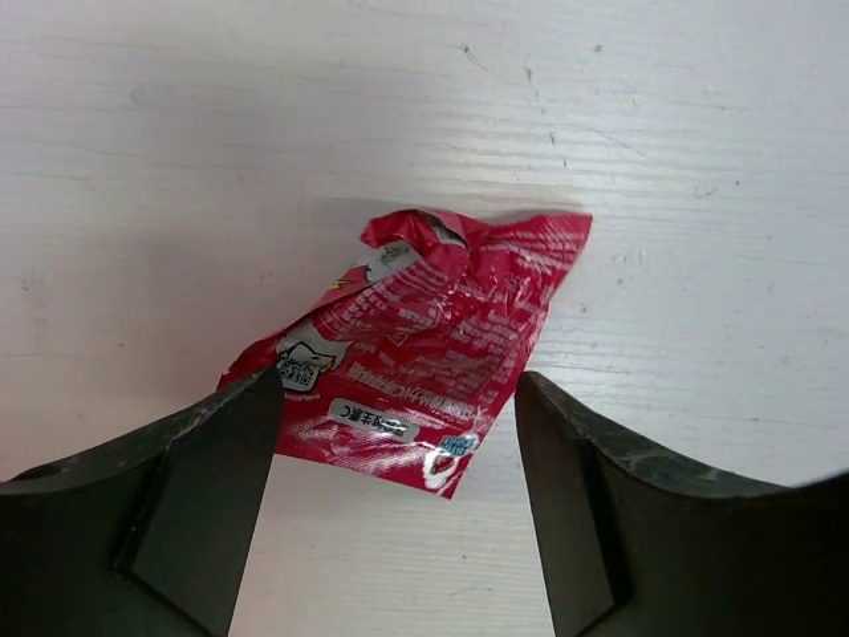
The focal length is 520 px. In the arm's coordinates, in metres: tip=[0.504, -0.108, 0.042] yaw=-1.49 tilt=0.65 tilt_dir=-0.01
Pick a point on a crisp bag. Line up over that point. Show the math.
Crisp bag: at (399, 368)
Going straight down, the gripper lands at: (395, 382)
Error right in the image ≈ 0.001 m
Error up in the image ≈ 0.005 m
Image right, in the arm's axes = (cos(yaw), sin(yaw)) = (cos(-1.49), sin(-1.49)) = (0.081, -0.997)
Image up, in the arm's axes = (-sin(yaw), cos(yaw)) = (0.997, 0.081)
Move = error right * image right + error up * image up = 0.001 * (0.081, -0.997) + 0.005 * (0.997, 0.081) = (0.005, -0.001) m
Target = tip + move = (0.504, -0.108) + (0.005, -0.001) = (0.509, -0.109) m
Length of the move = sqrt(0.005^2 + (-0.001)^2) = 0.005 m
Lined up before moving (within 0.02 m)? 0.005 < 0.02, so yes
